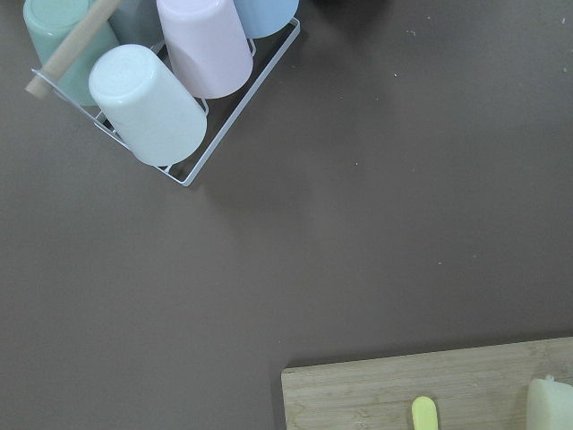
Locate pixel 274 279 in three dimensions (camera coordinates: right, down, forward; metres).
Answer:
(-0.013, 0.064, 0.436)

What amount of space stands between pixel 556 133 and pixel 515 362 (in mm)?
241

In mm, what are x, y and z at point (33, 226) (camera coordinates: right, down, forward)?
(-284, 10, 466)

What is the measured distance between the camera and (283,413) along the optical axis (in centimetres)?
41.1

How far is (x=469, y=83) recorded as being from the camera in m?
0.457

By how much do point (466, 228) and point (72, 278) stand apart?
1.382 feet

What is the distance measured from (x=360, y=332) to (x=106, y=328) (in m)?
0.265

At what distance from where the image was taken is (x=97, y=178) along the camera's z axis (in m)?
0.471

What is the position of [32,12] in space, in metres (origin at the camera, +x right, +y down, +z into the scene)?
(-0.204, -0.164, 0.332)

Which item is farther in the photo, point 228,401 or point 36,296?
point 36,296

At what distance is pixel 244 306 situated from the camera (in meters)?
0.433

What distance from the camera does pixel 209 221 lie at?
452 millimetres

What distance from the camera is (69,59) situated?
314mm

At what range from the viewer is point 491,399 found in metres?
0.384

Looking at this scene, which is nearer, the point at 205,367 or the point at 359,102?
the point at 205,367

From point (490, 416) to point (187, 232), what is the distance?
34.5cm

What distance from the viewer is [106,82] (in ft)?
1.014

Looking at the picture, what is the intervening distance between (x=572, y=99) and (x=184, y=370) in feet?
1.638

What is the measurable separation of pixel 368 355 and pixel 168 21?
13.72 inches

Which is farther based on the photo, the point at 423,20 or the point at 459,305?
the point at 423,20

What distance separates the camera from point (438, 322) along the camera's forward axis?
0.415 m
